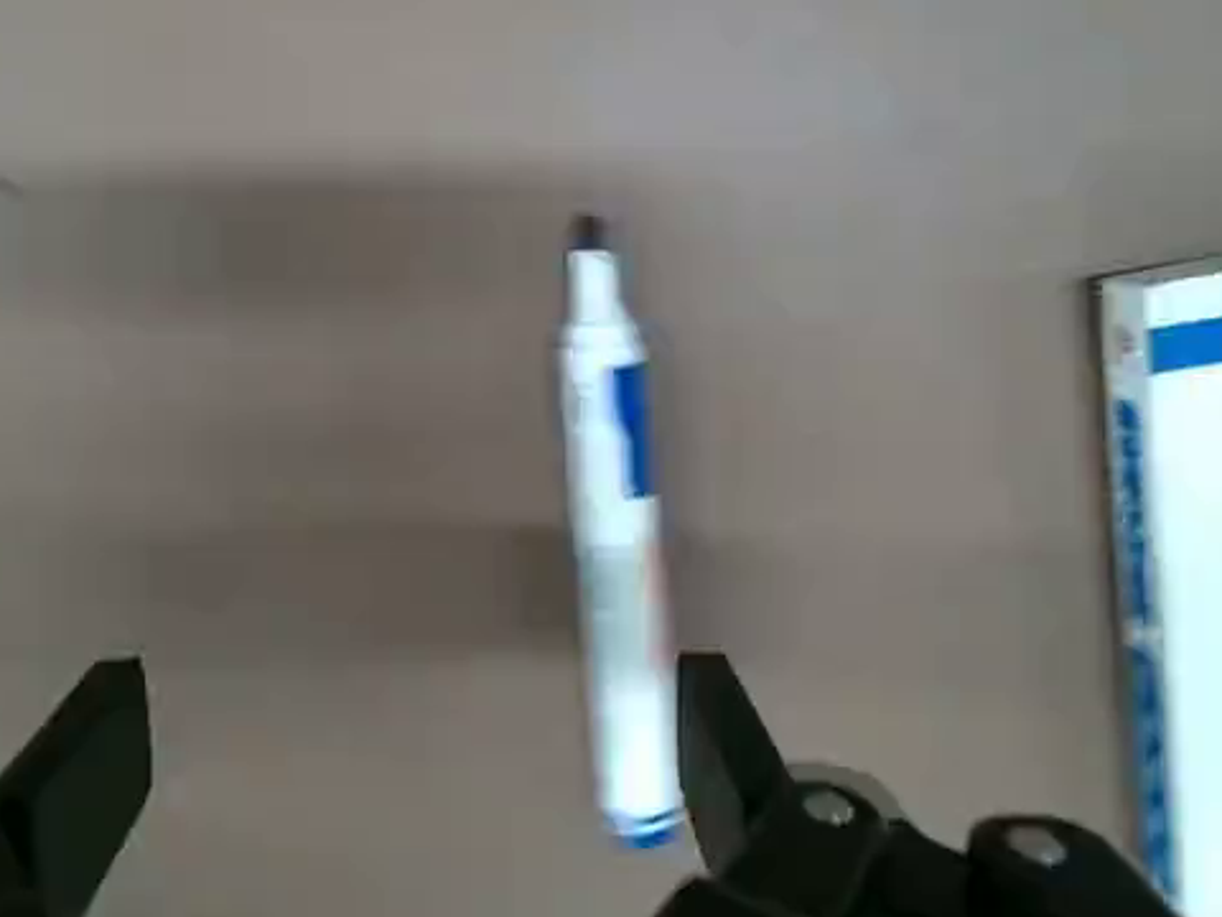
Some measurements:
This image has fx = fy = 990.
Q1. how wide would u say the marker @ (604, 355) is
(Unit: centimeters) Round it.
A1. 2 cm

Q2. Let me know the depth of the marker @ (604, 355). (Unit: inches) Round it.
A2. 8 in

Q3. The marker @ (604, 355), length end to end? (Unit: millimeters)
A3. 138 mm

